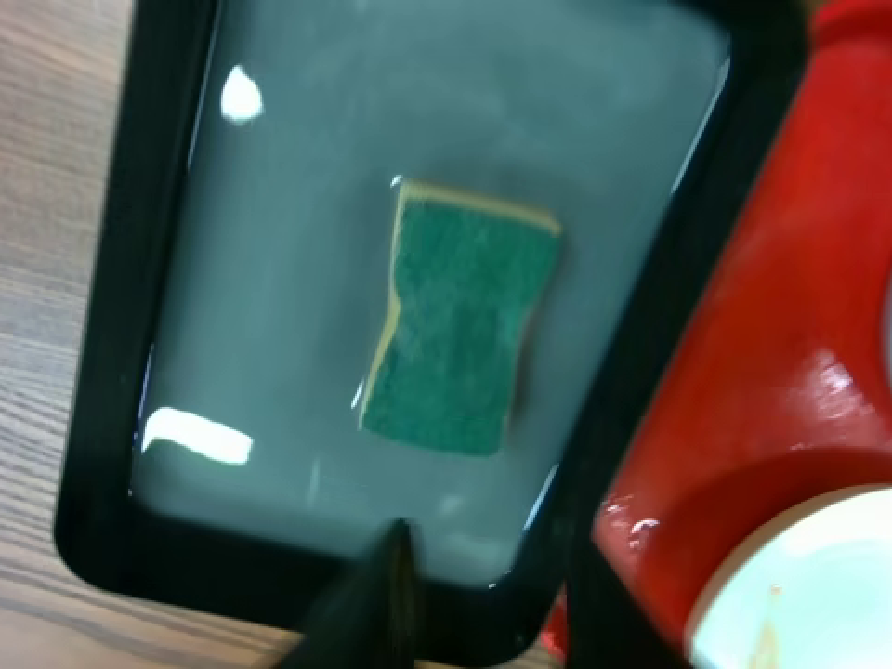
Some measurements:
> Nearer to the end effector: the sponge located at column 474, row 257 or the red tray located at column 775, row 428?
sponge
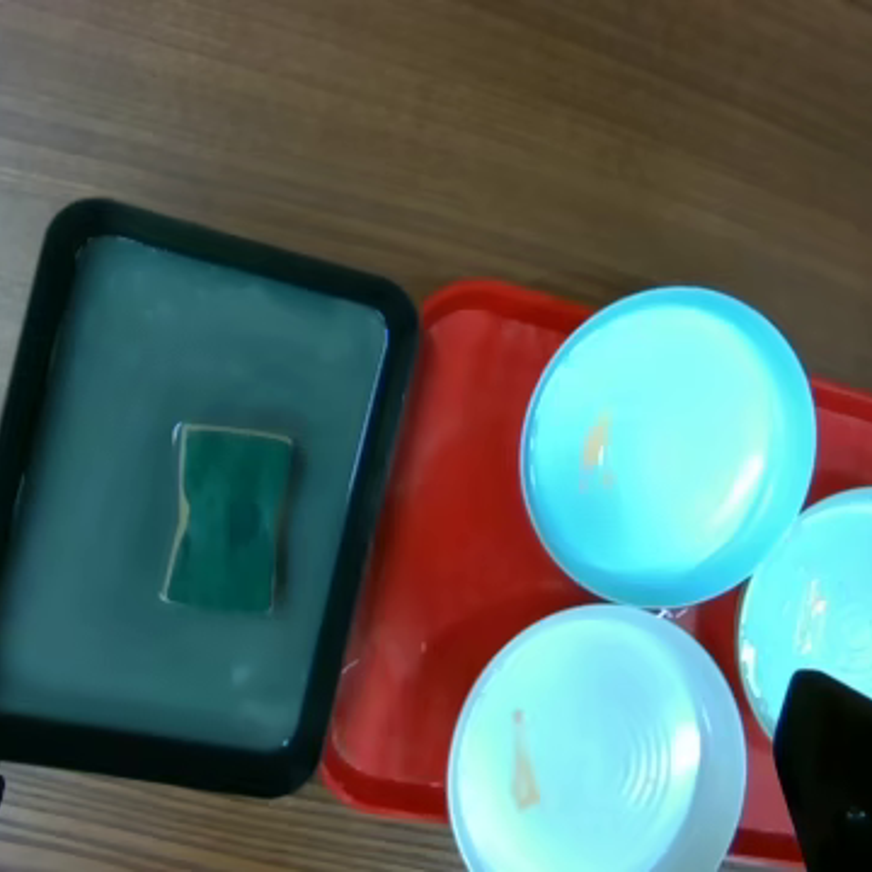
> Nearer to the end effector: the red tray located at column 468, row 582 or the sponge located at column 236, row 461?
sponge
